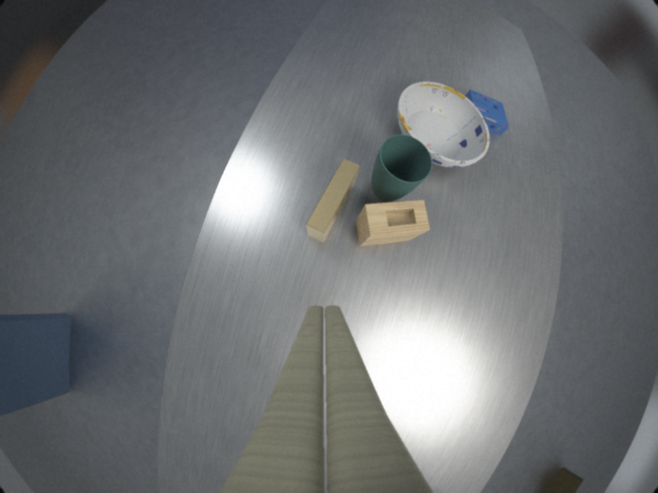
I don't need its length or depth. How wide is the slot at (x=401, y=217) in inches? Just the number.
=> 0.7
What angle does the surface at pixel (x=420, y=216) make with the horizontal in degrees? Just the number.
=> 1
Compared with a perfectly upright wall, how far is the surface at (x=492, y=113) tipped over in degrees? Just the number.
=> 89
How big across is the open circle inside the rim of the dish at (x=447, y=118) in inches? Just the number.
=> 5.5
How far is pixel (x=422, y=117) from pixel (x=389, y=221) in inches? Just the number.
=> 8.4
